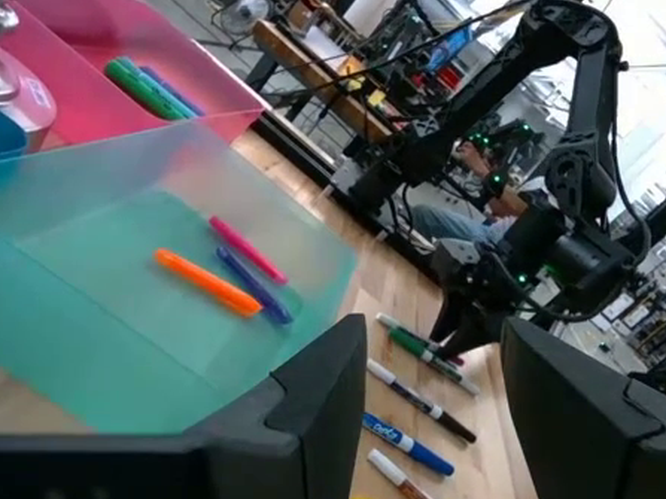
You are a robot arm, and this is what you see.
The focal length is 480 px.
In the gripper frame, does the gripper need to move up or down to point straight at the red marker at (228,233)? down
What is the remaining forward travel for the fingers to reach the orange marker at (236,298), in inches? roughly 9.5 inches
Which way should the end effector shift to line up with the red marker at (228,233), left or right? left
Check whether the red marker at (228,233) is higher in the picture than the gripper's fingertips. yes
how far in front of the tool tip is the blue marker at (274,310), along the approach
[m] roughly 0.266 meters
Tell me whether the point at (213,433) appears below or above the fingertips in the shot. below
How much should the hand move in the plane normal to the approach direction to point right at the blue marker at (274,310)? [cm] 11.5 centimeters to the left, then 12.2 centimeters down
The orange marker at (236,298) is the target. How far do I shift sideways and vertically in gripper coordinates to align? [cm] 13.7 centimeters to the left, then 10.1 centimeters down
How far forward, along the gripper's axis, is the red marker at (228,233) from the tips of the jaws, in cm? roughly 31.8 centimeters
